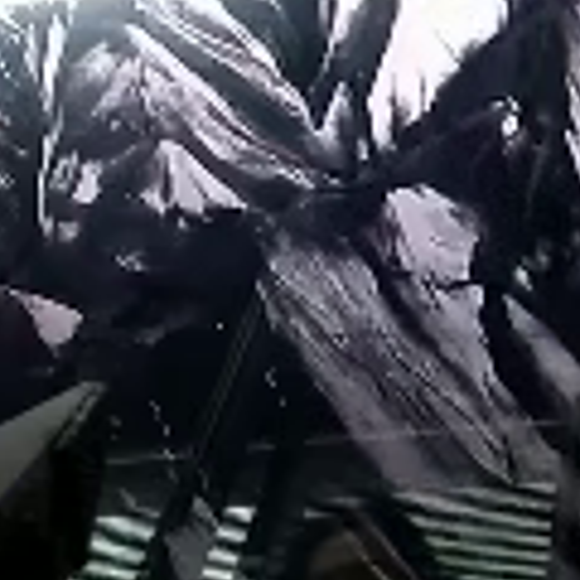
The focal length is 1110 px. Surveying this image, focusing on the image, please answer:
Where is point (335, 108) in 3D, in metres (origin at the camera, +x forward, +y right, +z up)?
(0.317, 0.013, 0.052)

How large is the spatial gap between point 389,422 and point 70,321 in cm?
11.3

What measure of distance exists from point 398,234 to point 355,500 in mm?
110

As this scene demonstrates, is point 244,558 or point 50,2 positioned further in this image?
point 244,558

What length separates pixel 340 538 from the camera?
15.97 inches

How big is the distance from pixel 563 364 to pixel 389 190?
8.1 cm

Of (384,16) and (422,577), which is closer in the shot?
(384,16)

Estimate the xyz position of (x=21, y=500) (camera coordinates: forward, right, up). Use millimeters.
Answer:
(132, -32, -25)

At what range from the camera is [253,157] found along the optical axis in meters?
0.330

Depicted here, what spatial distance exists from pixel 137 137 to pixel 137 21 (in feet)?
0.118

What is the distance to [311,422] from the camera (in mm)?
380

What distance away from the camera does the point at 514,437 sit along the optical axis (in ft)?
1.207

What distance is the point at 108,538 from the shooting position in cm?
42.7

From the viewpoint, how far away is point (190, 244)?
350mm

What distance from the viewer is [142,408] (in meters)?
0.390

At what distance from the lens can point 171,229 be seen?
348 mm

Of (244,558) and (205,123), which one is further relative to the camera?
(244,558)

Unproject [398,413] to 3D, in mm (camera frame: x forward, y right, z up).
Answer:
(371, 36, -41)

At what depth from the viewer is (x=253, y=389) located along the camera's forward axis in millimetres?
377

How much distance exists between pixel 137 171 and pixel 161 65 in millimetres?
36

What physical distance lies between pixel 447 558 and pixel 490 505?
0.030 meters
